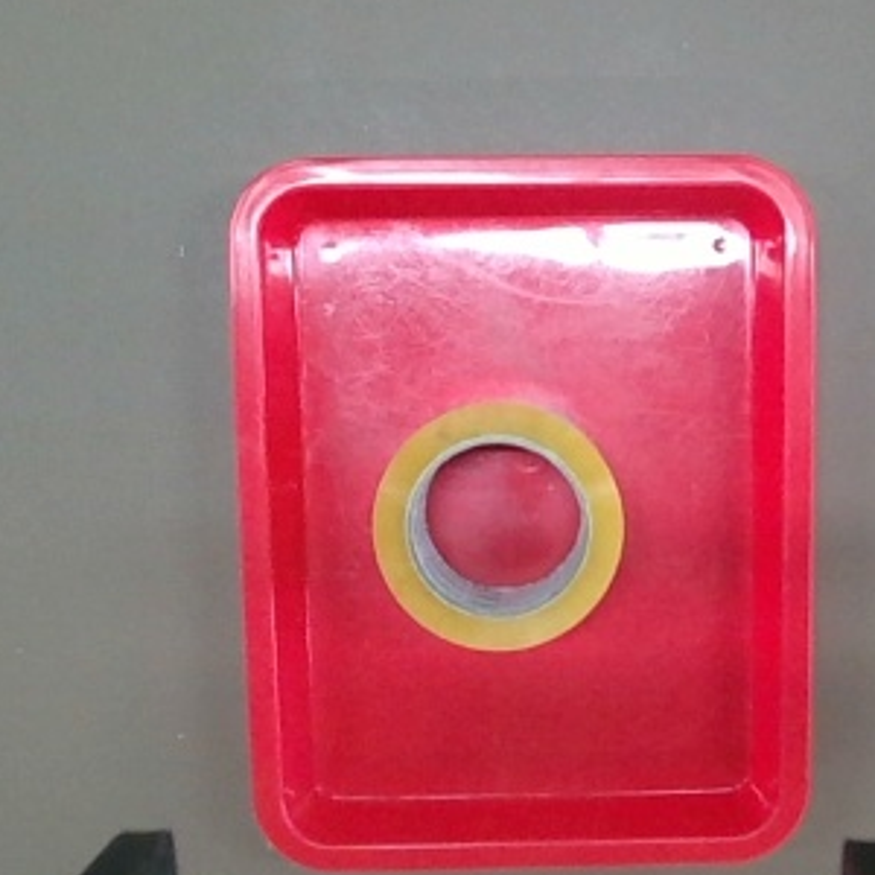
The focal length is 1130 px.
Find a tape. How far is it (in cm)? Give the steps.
Position in the image: (459, 611)
Edge pixels: (374, 525), (622, 525)
Apparent size = 622 − 374 = 248 px
Physical size ≈ 10.9 cm
Distance from the camera = focal length × physical size / apparent size = 1130 × 10.9 / 248 = 49.7 cm
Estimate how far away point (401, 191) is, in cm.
51.1
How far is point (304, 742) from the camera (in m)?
0.55
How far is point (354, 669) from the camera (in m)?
0.55
